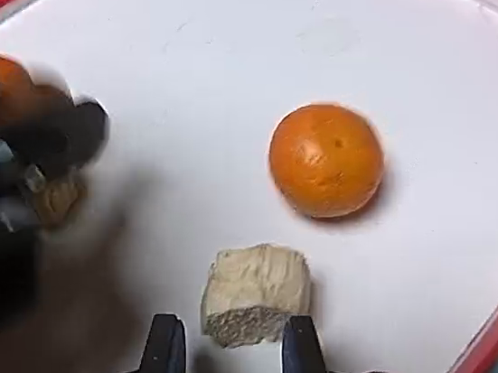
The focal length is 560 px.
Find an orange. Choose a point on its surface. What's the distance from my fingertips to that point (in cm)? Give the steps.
Where the fingertips would meet: pixel (236, 340), depth: about 12.9 cm
Orange: pixel (326, 157), depth: about 14.6 cm
Ahead = object depth - fingertip depth = 14.6 - 12.9 = 1.7 cm
Right of the fingertips: about 2.4 cm
Down from the fingertips: about -4.4 cm
Total distance = sqrt(ahead^2 + right^2 + down^2) = sqrt(1.7^2 + 2.4^2 + (-4.4)^2) = 5.3 cm
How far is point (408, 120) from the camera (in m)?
0.185
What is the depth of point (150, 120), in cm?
19.8
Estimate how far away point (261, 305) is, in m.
0.126
